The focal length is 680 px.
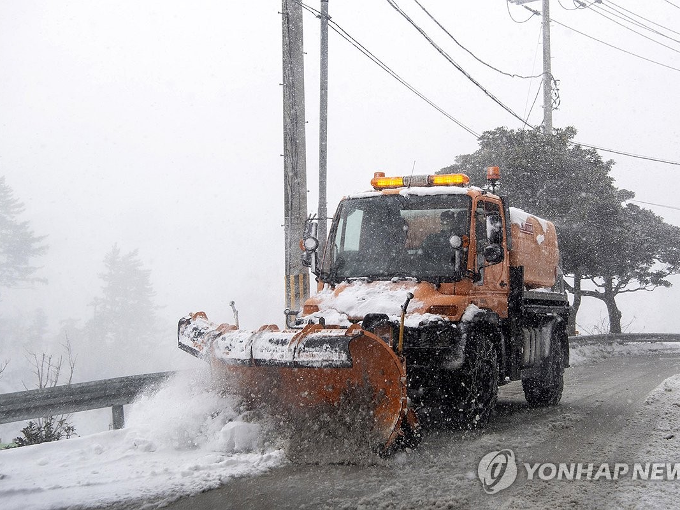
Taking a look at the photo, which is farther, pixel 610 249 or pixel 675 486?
pixel 610 249

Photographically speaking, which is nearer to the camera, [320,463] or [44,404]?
[320,463]

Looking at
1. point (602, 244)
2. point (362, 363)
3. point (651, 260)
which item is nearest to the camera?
point (362, 363)

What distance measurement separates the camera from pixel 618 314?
28.6 metres

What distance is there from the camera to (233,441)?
5.55 meters

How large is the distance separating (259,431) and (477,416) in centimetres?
213

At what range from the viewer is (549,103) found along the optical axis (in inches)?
893

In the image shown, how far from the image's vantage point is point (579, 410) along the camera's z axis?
831 centimetres

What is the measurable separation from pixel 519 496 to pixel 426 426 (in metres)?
2.34

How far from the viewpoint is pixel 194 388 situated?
245 inches

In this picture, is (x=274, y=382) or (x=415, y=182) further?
(x=415, y=182)

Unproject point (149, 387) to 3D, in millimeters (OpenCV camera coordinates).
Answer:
(-2090, 1457, 7425)

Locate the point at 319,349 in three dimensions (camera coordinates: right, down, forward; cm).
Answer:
(-16, 73, 528)

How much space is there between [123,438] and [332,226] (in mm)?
3007

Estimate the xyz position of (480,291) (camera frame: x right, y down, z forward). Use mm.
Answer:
(1402, 360, 6803)

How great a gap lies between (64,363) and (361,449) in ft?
202

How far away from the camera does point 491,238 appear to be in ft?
21.7

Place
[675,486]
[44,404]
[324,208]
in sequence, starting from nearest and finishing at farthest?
[675,486] < [44,404] < [324,208]

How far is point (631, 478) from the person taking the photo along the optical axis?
475cm

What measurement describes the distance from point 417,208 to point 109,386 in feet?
12.3

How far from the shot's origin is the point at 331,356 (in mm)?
5211

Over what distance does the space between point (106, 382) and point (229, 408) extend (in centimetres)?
189

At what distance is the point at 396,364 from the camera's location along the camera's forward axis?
5.22m
